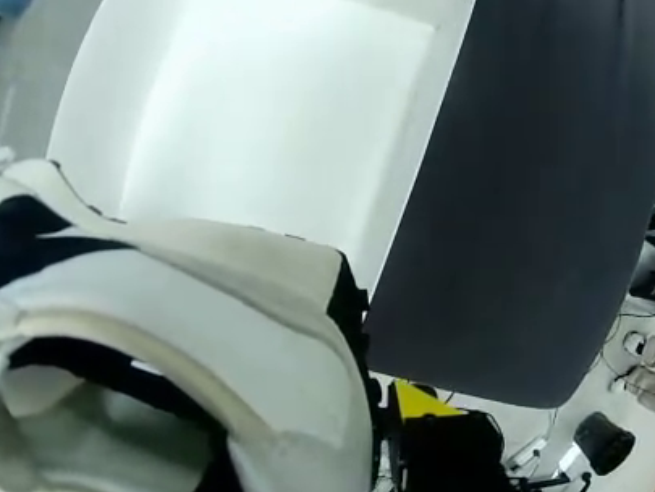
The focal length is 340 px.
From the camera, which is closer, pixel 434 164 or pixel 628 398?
pixel 434 164

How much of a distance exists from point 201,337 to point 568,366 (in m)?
0.49

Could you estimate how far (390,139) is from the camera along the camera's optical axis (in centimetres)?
33.9

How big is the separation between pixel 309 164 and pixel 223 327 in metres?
0.29

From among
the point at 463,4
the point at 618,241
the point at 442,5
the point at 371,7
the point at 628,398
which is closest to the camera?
the point at 463,4

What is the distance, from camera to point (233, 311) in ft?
0.28

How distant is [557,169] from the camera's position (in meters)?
0.34

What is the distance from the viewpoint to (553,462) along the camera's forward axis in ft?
3.98

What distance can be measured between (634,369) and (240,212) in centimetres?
195.7

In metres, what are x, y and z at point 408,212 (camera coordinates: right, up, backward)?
(0.085, 0.035, -0.352)

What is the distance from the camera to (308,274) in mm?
119

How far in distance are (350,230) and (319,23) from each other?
23.8cm

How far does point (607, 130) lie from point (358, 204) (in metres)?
0.36

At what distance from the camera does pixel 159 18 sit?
0.948ft

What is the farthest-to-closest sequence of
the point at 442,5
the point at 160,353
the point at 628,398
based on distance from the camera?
the point at 628,398, the point at 442,5, the point at 160,353

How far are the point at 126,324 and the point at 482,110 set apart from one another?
383 mm

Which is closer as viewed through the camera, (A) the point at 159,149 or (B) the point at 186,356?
(B) the point at 186,356

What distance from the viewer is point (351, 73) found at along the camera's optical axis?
13.05 inches

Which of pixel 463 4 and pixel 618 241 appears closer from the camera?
pixel 463 4

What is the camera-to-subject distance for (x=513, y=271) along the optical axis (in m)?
0.36

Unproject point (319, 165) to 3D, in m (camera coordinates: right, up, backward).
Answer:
(-0.009, 0.083, -0.348)

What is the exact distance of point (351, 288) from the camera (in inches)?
5.09

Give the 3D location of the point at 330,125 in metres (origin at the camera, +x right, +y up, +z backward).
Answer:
(0.002, 0.126, -0.341)
